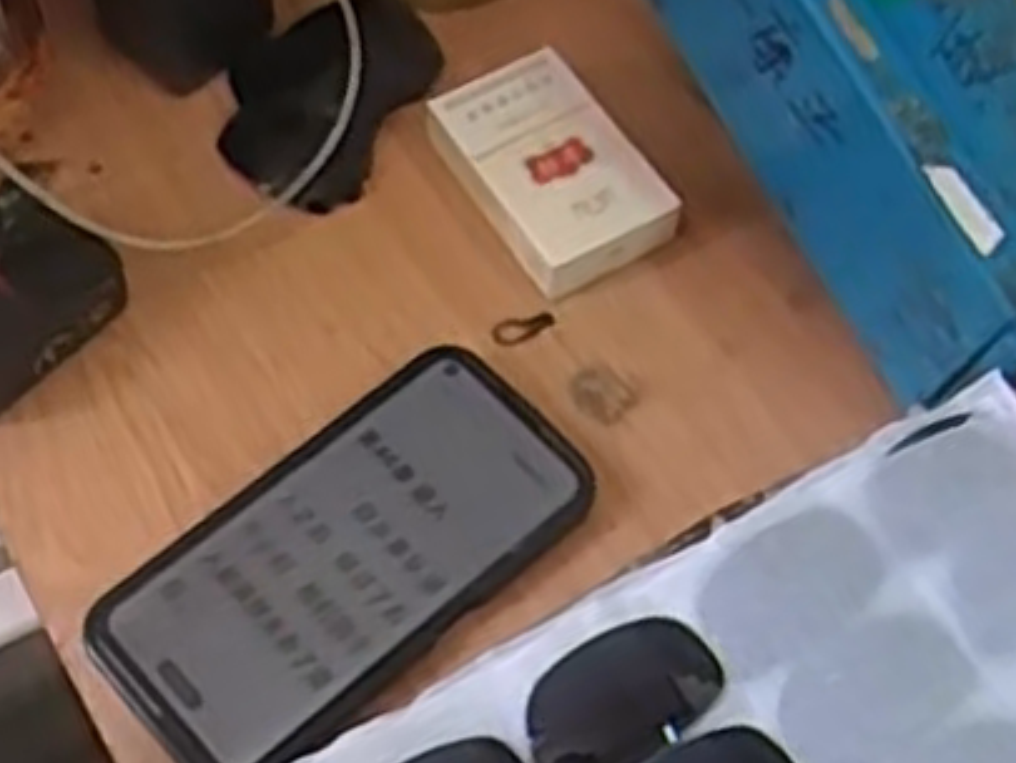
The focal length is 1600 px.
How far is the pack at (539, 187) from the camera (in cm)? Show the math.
Endpoints: (486, 73), (626, 265)
Physical span ≈ 8.8 cm
Apparent span = √((626 - 486)² + (265 - 73)²) = 238 px
Depth = focal length × physical span / apparent span = 1600 × 8.8 / 238 = 59.2 cm
